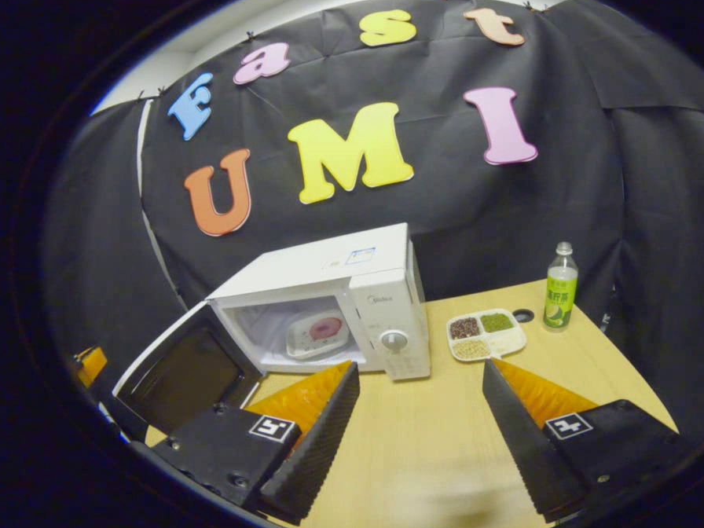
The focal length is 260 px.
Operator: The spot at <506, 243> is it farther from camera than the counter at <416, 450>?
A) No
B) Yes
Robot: B
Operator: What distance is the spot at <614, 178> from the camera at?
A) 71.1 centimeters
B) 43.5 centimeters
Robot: B
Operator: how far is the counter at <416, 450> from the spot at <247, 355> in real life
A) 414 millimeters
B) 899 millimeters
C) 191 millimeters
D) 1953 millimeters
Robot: A
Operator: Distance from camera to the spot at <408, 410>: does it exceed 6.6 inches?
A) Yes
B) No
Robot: A
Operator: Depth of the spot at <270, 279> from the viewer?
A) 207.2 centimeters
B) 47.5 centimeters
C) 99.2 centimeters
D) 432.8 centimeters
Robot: B
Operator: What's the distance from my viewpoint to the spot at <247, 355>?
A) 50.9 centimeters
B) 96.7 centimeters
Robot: A
